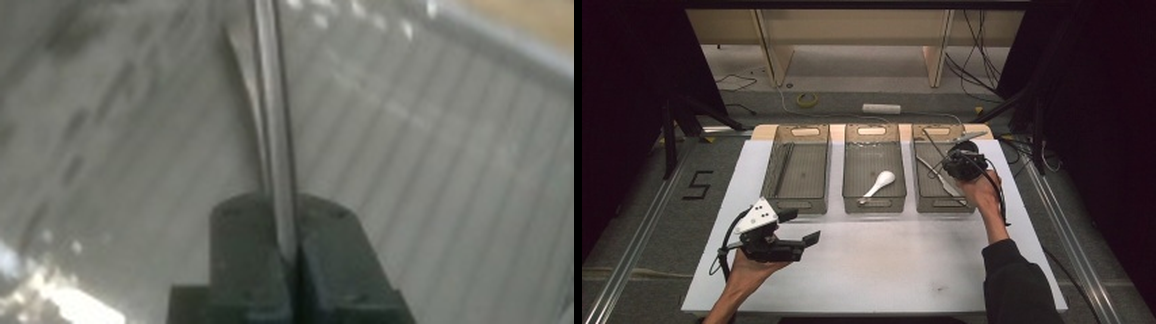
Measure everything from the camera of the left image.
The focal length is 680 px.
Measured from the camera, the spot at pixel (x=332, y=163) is 9.1 in away.
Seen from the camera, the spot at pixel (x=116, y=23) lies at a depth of 9.0 in.
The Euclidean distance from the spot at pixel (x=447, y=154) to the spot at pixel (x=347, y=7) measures 2.7 in.
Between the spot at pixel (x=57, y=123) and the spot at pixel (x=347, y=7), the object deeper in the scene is the spot at pixel (x=347, y=7).
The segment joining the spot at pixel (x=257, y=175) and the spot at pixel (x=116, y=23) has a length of 2.8 in.
